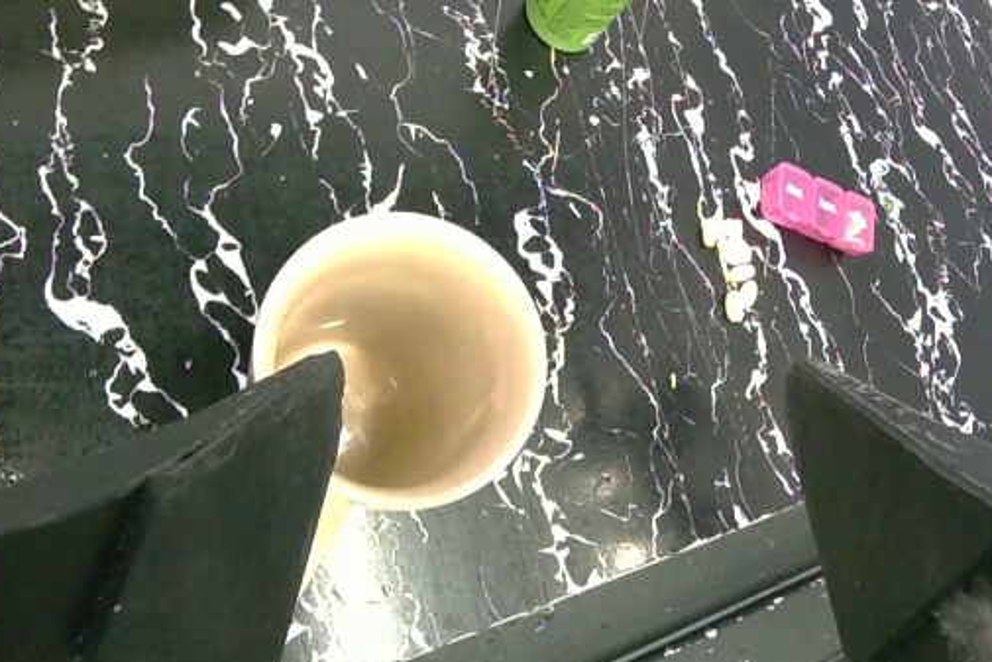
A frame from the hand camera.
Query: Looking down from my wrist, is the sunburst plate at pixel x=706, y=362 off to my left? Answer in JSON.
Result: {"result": null}
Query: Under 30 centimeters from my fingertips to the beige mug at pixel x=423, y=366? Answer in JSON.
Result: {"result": true}
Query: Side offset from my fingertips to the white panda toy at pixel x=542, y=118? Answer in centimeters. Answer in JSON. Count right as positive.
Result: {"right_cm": null}
